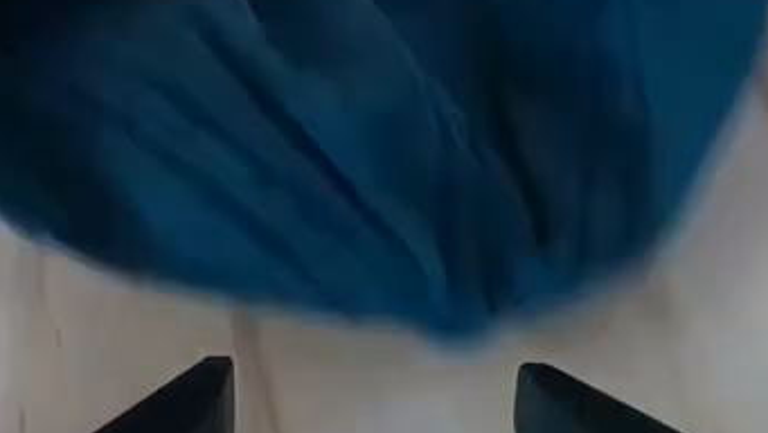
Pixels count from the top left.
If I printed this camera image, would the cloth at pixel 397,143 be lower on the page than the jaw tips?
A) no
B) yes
A
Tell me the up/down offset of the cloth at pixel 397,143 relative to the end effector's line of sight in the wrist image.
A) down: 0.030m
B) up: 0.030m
B
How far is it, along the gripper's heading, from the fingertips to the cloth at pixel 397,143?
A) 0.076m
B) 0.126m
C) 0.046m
C
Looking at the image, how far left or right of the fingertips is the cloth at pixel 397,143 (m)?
right: 0.004m
